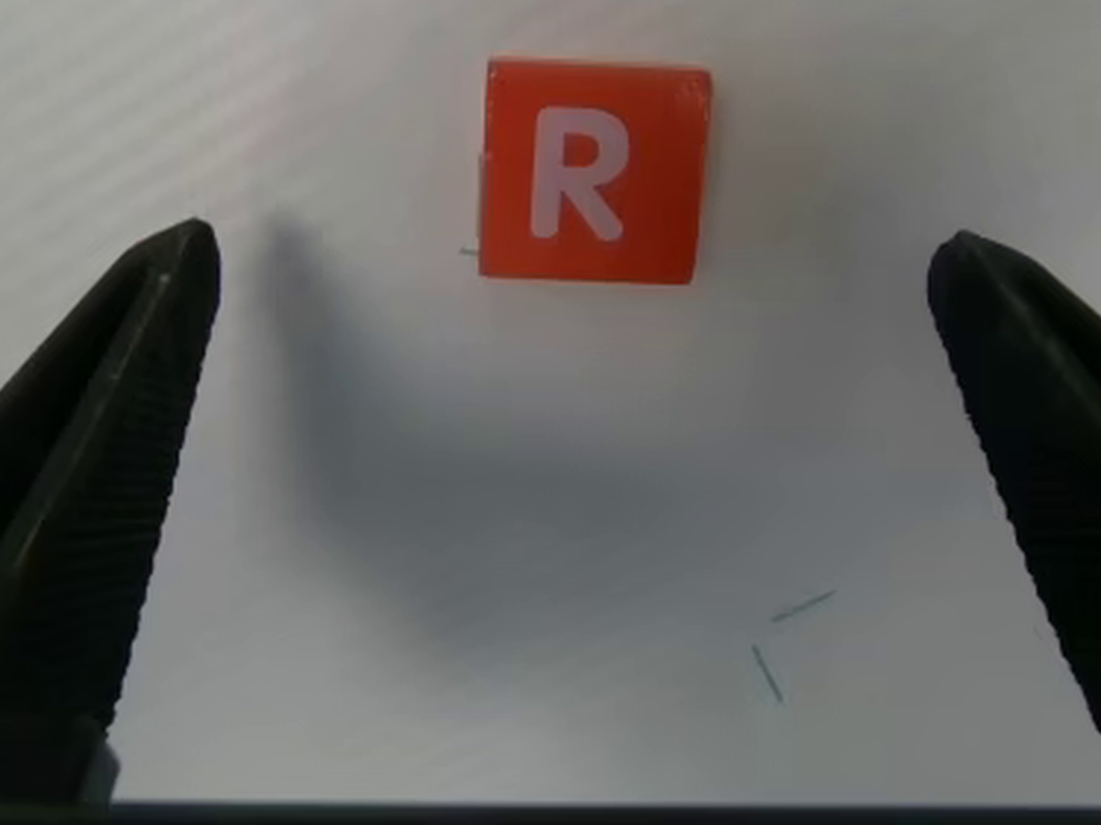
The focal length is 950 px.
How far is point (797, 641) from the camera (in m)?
0.164
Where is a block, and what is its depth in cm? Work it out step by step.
Location: (591, 180)
Endpoints: (482, 167), (702, 177)
Size in the image = sqrt((702 - 482)**2 + (177 - 167)**2) = 220 px
Actual size ~ 2.9 cm
Distance = focal length * actual size / size in the image = 950 * 2.9 / 220 = 12.5 cm
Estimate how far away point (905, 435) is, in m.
0.153
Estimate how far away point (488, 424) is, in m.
0.152
